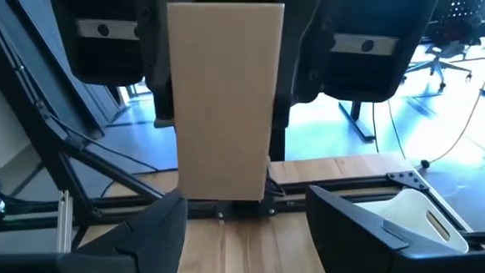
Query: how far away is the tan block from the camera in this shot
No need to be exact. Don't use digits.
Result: three inches
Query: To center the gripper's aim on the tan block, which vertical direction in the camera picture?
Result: up
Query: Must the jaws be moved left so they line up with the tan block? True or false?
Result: true
